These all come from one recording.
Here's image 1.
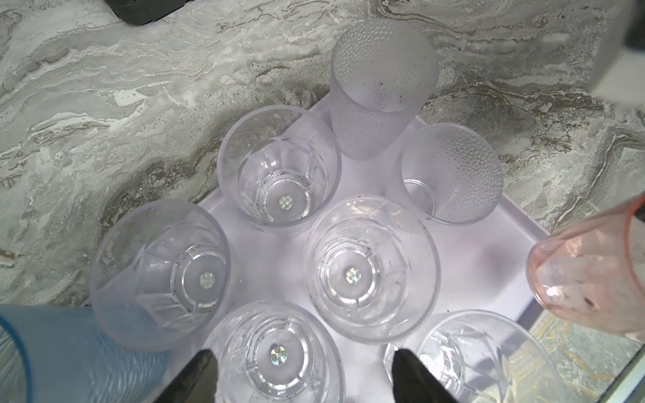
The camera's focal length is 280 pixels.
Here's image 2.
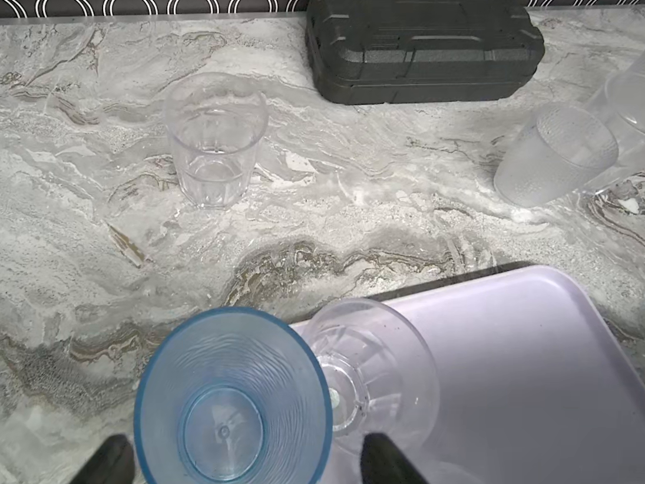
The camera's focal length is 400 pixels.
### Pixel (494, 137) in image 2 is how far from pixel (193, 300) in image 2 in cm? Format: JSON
{"answer_cm": 38}

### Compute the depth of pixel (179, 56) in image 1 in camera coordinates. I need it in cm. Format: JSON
{"answer_cm": 32}

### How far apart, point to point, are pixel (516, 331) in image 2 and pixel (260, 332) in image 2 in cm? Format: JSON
{"answer_cm": 28}

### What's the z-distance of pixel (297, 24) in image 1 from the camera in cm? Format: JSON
{"answer_cm": 34}

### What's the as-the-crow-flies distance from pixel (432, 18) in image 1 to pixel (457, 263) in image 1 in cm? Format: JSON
{"answer_cm": 27}

